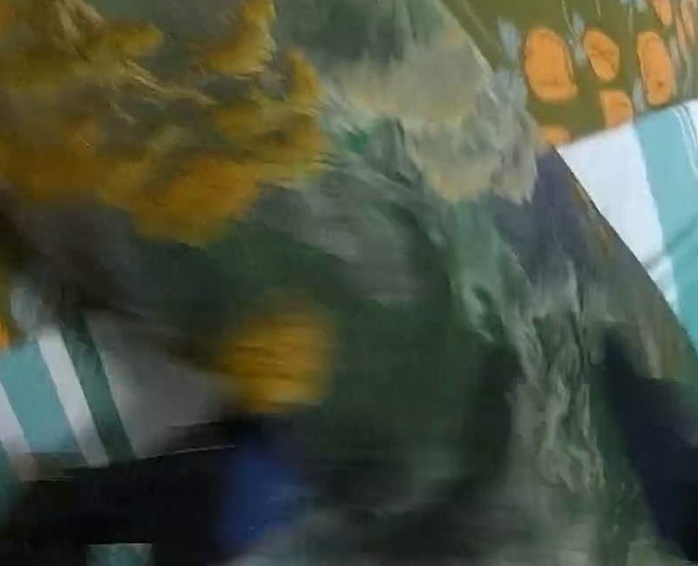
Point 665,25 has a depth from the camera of 24.4 centimetres.
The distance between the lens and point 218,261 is 8.3 centimetres.
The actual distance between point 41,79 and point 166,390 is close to 5.7 centimetres.
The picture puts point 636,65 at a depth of 21.0 centimetres.
